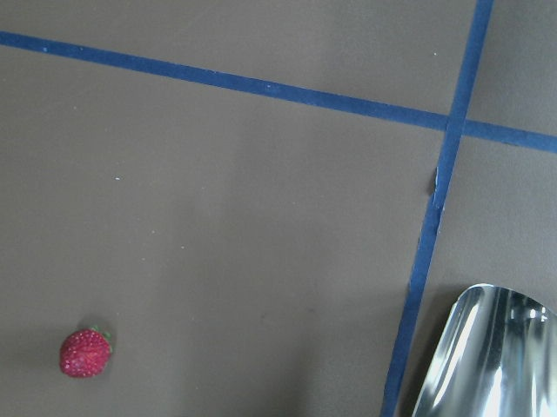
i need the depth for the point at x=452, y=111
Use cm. About 25.4cm from the camera.
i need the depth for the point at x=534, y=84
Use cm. About 24.8cm from the camera.
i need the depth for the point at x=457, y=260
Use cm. About 25.5cm from the camera.
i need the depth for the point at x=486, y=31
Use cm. About 25.1cm from the camera.
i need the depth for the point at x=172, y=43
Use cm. About 27.4cm from the camera.
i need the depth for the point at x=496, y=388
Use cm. About 24.5cm from the camera.
